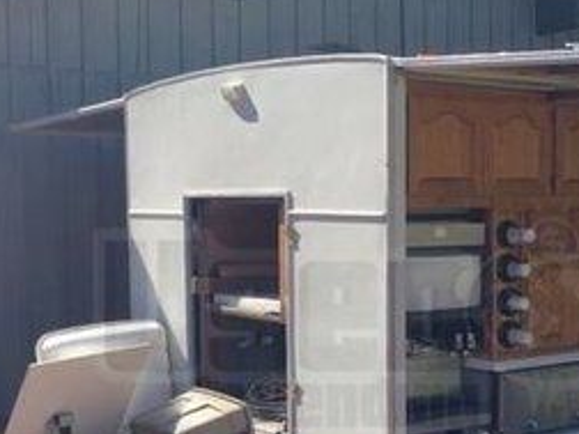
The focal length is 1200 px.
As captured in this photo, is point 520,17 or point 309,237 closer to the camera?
point 309,237

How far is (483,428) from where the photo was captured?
5.86 m

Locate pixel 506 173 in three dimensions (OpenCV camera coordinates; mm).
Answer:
(1077, -217, 5913)

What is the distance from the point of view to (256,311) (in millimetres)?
6464

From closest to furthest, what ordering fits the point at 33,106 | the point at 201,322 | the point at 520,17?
the point at 201,322 → the point at 33,106 → the point at 520,17

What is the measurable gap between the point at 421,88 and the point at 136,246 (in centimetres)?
248

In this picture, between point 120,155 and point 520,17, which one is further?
point 520,17

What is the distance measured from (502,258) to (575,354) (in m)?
0.69

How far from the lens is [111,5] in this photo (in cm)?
967

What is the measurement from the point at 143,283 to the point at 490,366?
93.6 inches

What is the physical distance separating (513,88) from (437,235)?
2.73ft

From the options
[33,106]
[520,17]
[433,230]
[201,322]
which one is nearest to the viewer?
[433,230]

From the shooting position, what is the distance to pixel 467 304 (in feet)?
19.5

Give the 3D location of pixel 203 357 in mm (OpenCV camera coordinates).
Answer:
(-490, 799, 6832)

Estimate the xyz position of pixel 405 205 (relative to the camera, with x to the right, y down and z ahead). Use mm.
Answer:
(534, -53, 5505)

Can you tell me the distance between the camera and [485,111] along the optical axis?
583 centimetres

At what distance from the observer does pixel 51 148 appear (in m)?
9.38

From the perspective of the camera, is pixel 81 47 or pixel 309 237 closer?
pixel 309 237

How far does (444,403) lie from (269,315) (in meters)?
1.08

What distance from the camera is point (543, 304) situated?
19.9ft

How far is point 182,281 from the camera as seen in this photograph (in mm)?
6867

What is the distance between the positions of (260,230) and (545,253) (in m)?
1.78

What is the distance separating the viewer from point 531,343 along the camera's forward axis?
19.6ft
